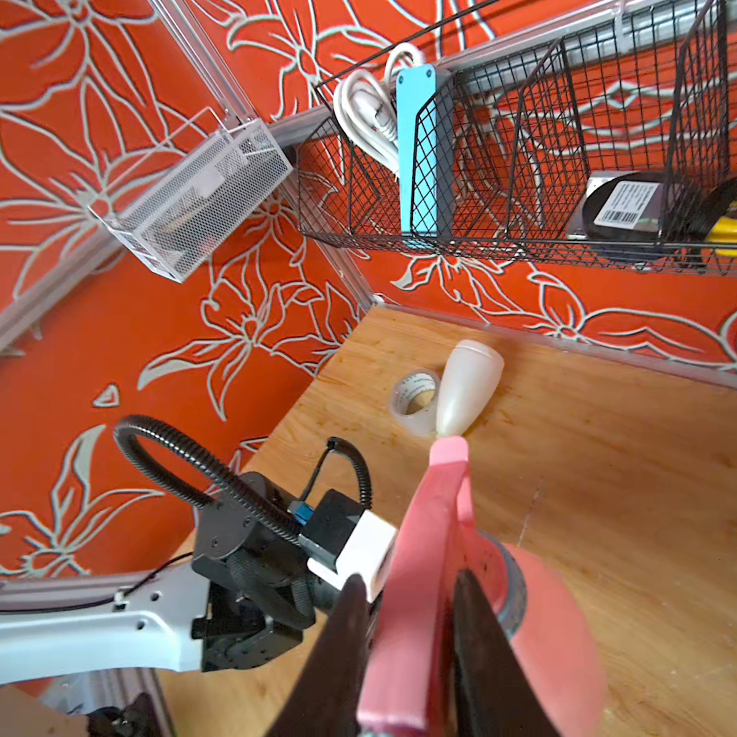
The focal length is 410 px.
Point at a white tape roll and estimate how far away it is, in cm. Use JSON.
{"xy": [422, 382], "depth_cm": 69.3}
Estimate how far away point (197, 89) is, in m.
0.687
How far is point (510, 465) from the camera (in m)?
0.558
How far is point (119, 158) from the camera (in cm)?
63.5
